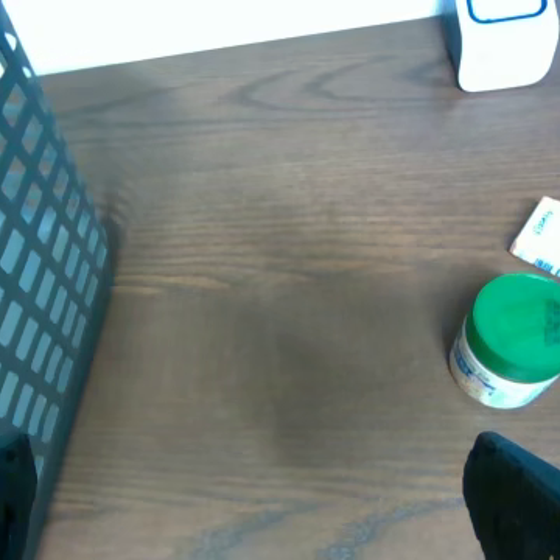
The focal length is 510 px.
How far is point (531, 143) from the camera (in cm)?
47.5
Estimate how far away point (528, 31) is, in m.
0.464
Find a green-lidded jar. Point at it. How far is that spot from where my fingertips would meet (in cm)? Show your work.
Where the fingertips would meet: pixel (242, 459), depth ≈ 9.5 cm
Green-lidded jar: pixel (520, 341), depth ≈ 30.3 cm
Ahead = object depth − fingertip depth = 30.3 − 9.5 = 20.8 cm
Right of the fingertips ≈ 16.6 cm
Down from the fingertips ≈ 0.3 cm
Straight-line distance = √(ahead² + right² + down²) = √(20.8² + 16.6² + 0.3²) = 26.6 cm
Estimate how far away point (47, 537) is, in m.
0.371
